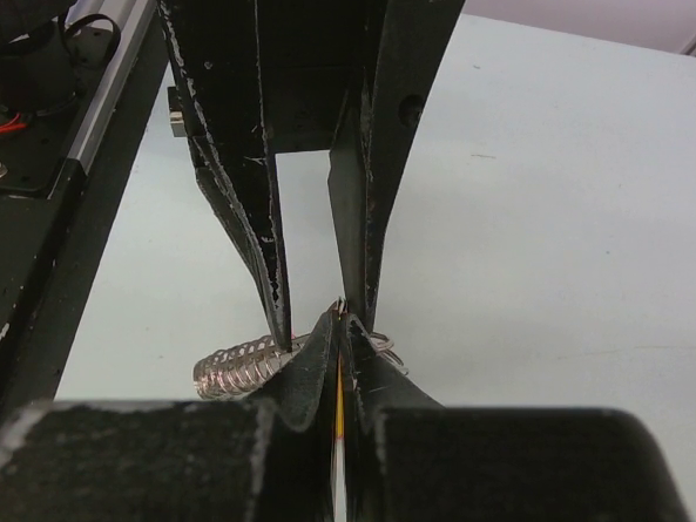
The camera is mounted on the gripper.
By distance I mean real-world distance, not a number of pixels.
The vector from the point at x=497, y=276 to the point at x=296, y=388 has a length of 12.6 in.
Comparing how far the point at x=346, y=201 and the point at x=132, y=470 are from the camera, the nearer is the point at x=132, y=470.
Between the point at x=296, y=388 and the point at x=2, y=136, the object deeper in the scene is the point at x=2, y=136.
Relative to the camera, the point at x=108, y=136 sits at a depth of 15.8 in.
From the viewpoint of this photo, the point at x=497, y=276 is 14.9 in away.
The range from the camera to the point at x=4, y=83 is 13.5 in.
